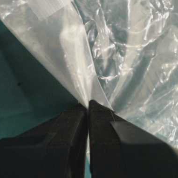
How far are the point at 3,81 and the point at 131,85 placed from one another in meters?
0.079

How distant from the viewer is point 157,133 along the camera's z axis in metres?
0.191

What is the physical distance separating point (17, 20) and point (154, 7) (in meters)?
0.087

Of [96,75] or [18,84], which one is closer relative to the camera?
[18,84]

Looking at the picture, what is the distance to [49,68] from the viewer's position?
165 millimetres

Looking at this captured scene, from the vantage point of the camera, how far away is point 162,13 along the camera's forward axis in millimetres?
193

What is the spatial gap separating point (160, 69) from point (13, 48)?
9.6 cm

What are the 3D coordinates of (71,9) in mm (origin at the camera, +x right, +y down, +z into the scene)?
(-10, -45, 168)

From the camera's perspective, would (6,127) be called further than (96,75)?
No

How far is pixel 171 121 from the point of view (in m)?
0.195

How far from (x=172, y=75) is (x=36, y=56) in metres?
0.091

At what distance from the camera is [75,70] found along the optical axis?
0.167m

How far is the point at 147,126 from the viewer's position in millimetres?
189

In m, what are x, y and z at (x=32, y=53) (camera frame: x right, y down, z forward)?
(-0.030, -0.019, 0.161)

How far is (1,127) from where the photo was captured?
14.2cm

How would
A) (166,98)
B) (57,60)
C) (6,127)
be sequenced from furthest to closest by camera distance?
1. (166,98)
2. (57,60)
3. (6,127)

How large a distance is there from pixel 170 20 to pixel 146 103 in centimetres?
5.7

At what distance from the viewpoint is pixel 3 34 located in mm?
145

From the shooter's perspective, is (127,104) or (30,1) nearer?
(30,1)

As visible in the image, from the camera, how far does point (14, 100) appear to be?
14.5cm

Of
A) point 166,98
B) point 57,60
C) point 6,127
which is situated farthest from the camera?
point 166,98

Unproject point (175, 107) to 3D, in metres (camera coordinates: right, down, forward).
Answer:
(0.058, 0.012, 0.197)
